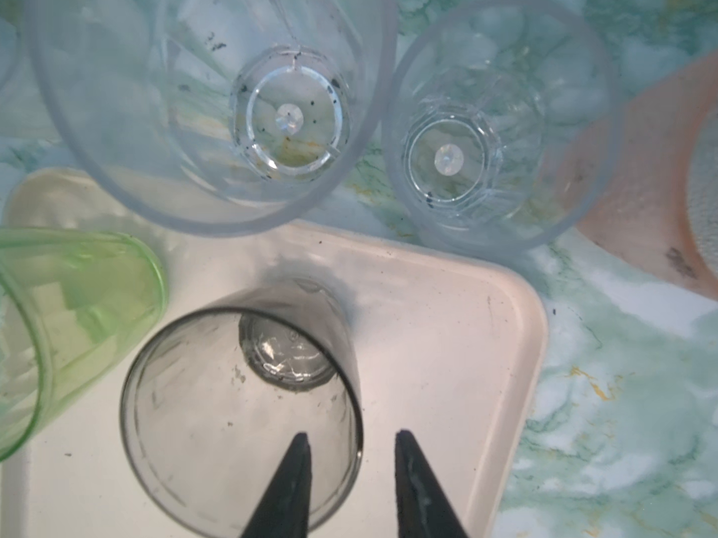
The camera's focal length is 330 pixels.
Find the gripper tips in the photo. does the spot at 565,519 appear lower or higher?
lower
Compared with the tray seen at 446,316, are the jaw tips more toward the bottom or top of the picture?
bottom
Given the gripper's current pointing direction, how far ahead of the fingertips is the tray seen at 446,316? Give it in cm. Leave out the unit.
7.7
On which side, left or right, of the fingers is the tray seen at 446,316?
right
